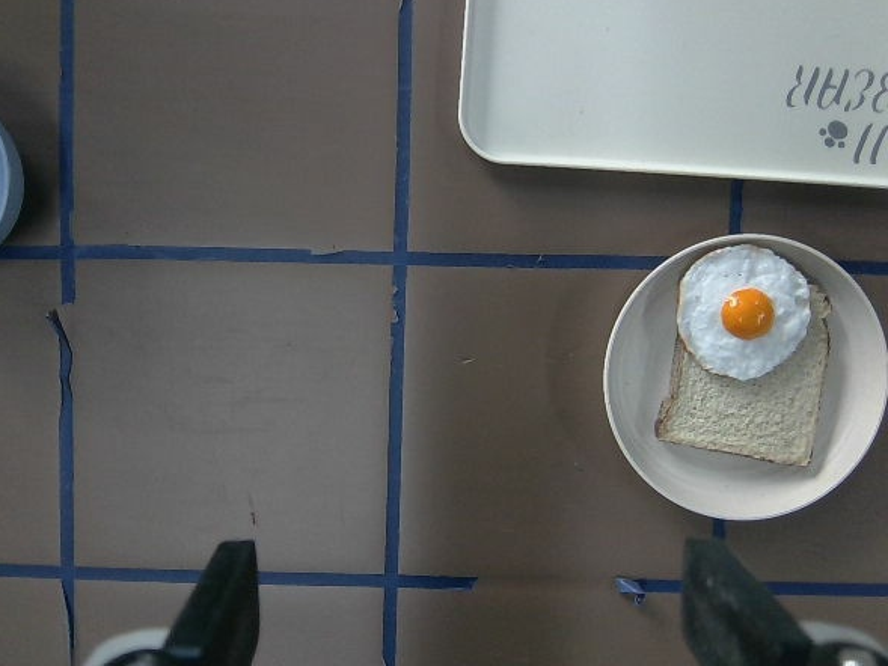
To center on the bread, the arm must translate right.
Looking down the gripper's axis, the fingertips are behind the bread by 12.9 inches.
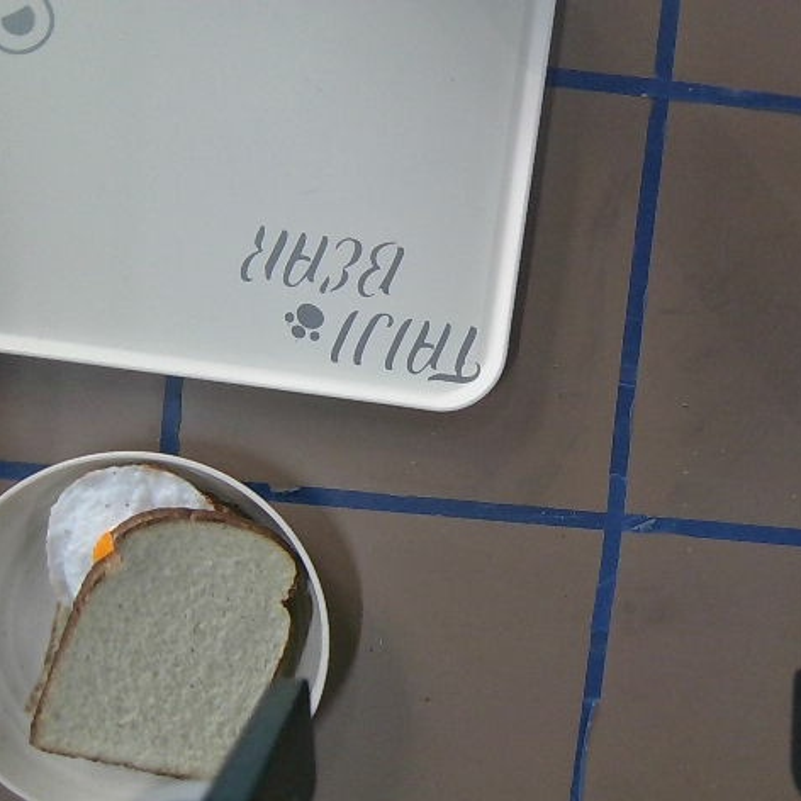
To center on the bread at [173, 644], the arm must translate left.
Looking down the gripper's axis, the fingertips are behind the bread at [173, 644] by 9.5 inches.
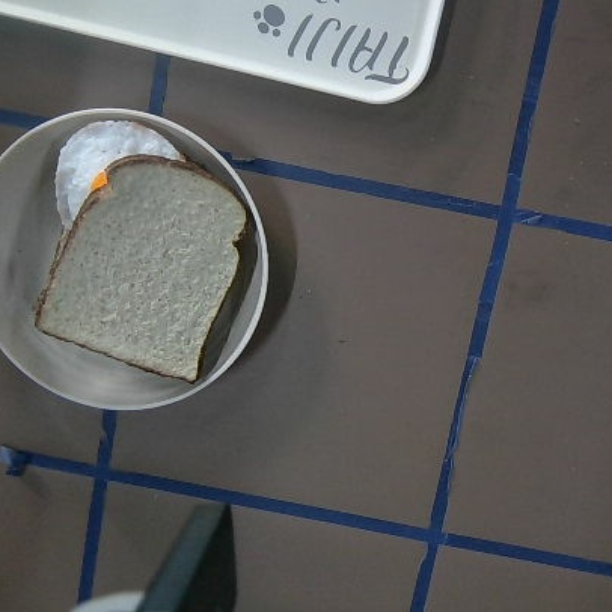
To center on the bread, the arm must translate left.
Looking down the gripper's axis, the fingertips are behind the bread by 11.9 inches.
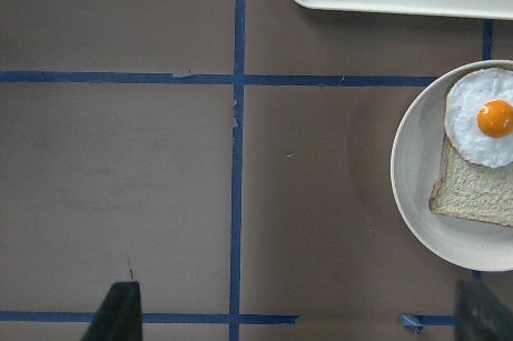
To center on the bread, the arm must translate right.
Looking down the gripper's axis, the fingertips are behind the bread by 12.9 inches.
